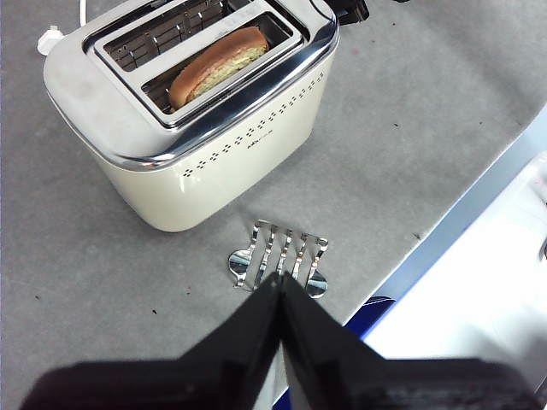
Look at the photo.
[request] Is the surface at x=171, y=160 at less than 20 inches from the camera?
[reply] Yes
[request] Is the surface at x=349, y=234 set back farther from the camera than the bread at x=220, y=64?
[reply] Yes
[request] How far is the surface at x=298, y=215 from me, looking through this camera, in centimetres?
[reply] 47.9 centimetres
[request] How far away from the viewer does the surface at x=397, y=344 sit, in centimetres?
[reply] 43.8 centimetres
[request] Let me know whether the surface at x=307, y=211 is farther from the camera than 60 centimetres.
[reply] No
